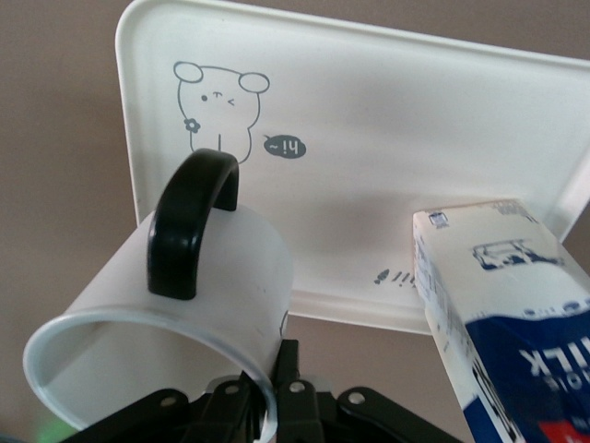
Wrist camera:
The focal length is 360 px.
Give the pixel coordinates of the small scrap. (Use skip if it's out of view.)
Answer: skip
Find the cup and give the pixel. (Use skip if it's out of view.)
Answer: (171, 317)
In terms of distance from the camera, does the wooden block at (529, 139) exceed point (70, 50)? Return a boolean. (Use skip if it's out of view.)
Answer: skip
